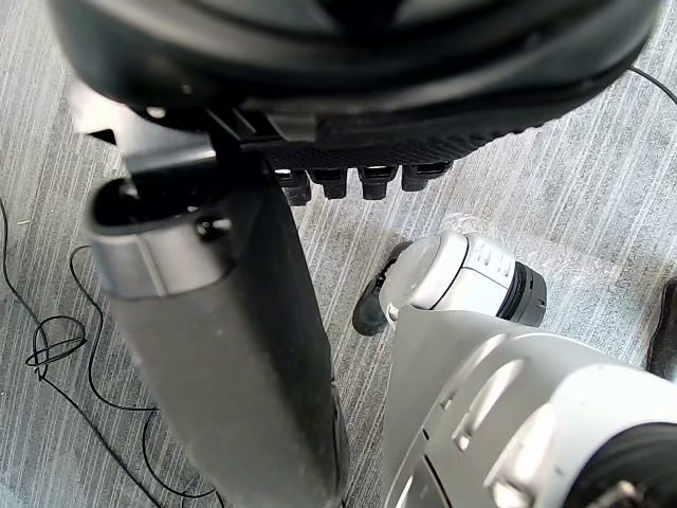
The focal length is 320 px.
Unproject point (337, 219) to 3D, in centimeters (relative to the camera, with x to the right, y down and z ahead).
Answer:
(-1.4, -7.3, 60.6)

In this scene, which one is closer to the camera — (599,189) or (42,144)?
(599,189)

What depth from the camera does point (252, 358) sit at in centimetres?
4.9

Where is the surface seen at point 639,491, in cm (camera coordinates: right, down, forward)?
(5.9, 4.7, 6.2)

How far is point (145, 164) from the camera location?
0.049 metres

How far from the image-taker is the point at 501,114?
0.051m

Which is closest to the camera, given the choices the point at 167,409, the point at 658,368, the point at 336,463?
the point at 167,409

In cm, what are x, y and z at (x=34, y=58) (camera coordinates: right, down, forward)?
(-75.5, -48.4, 75.1)

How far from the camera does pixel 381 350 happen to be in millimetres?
603

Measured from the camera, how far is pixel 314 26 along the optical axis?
1.50 inches

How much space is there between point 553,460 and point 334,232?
21.44 inches

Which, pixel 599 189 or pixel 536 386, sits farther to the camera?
pixel 599 189

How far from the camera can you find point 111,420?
2.444 feet

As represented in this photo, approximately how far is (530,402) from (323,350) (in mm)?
62

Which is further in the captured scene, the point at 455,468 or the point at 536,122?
the point at 455,468

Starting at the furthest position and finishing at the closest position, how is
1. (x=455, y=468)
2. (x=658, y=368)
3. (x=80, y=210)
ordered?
1. (x=80, y=210)
2. (x=658, y=368)
3. (x=455, y=468)

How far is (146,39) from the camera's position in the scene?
0.124 feet

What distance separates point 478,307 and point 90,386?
35.84 inches

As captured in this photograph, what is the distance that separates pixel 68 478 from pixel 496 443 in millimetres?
1133

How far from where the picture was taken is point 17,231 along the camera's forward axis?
782 mm

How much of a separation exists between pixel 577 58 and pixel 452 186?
54.9 centimetres

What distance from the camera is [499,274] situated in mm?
247

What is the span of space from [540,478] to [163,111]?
0.358 feet
